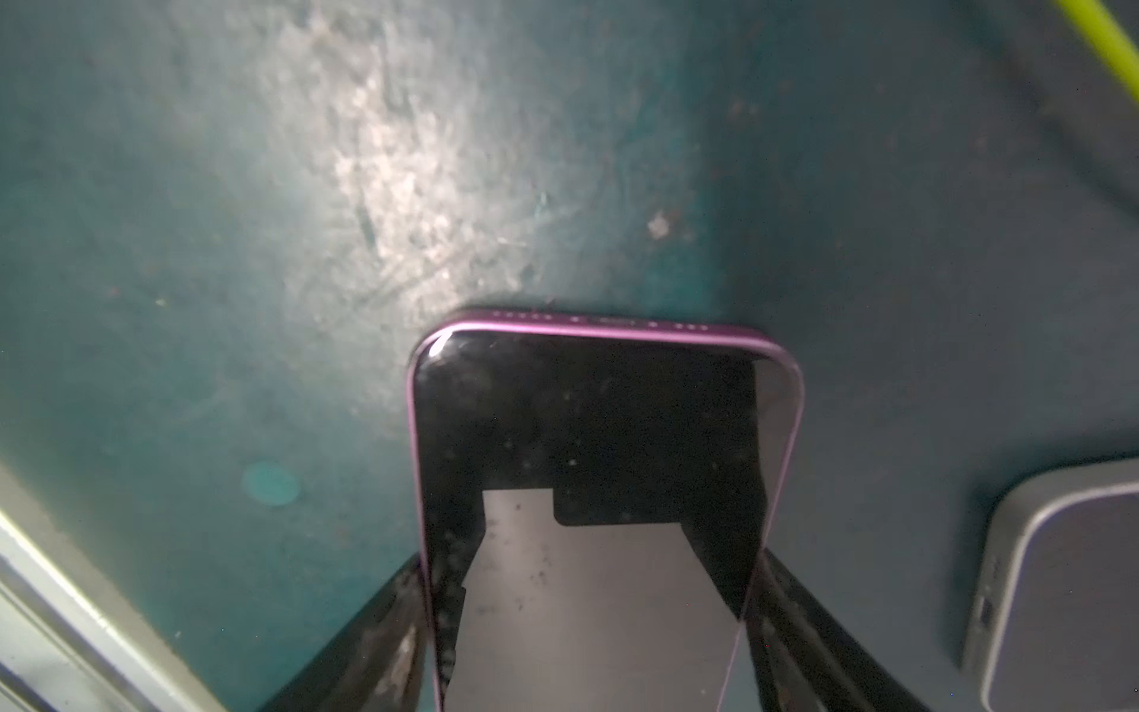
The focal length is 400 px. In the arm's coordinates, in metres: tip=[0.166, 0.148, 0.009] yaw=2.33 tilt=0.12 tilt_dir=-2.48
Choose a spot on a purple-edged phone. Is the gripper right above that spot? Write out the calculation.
Purple-edged phone: pixel (586, 419)
Going straight down, the gripper lands at: (582, 575)
Error right in the picture ≈ 0.000 m
Error up in the picture ≈ 0.042 m
Picture right, in the arm's axes = (cos(yaw), sin(yaw)) = (cos(2.33), sin(2.33)) = (-0.688, 0.725)
Picture up, in the arm's axes = (-sin(yaw), cos(yaw)) = (-0.725, -0.688)
Move = error right × picture right + error up × picture up = 0.000 × (-0.688, 0.725) + 0.042 × (-0.725, -0.688) = (-0.030, -0.029) m
New position = tip + move = (0.166, 0.148) + (-0.030, -0.029) = (0.136, 0.119) m
Distance to move = √((-0.030)² + (-0.029)²) = 0.042 m
Lined up (within 0.02 m)? 0.042 ≥ 0.02, so no
